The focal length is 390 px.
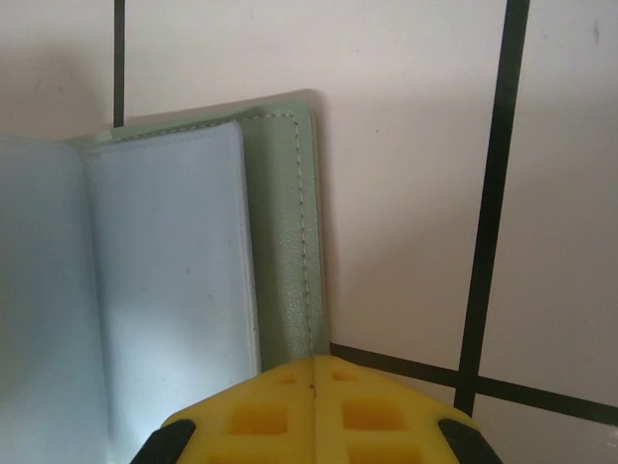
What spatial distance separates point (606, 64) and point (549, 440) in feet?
0.238

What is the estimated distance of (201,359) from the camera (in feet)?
0.322

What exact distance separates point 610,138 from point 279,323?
0.248ft

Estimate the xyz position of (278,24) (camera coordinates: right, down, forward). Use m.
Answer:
(-0.007, -0.048, 0.091)

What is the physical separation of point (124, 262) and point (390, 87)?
80 mm

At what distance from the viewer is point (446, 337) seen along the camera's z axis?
8.4 cm

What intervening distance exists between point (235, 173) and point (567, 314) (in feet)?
0.242

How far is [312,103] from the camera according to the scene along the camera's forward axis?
0.294ft

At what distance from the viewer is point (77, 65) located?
4.53 inches

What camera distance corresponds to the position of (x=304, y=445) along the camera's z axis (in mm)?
57

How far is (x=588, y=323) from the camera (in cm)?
7.4

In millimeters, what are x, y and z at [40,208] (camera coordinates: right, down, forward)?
(-68, -6, 99)

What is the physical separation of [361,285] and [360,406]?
27mm

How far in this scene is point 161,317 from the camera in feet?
0.333

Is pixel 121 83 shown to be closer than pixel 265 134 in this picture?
No

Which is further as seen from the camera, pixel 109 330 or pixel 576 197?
pixel 109 330

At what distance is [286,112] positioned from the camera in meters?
0.089

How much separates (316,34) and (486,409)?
9.0 centimetres

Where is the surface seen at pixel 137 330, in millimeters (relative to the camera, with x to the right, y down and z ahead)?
(-46, 27, 105)

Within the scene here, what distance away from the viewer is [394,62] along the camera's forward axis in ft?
0.270

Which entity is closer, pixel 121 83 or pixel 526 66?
pixel 526 66
